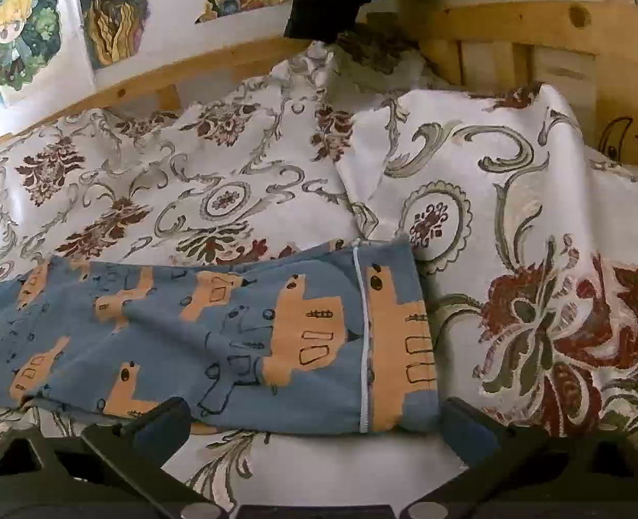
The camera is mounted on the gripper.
Given the spot at [523, 204] and the spot at [379, 166], the farther one from the lens is the spot at [379, 166].
The spot at [198, 127] and the spot at [515, 167] are 0.543m apart.
The image puts the spot at [356, 170] at a depth of 0.384m.
The z-distance from the camera to the spot at [515, 167] is 0.209m.
The spot at [395, 421] sits 0.150m from the camera.
The estimated depth of the spot at [198, 127] from the camera is 0.613m.
The real-world distance between the spot at [523, 204] and the spot at [395, 421] is approximately 0.133m.
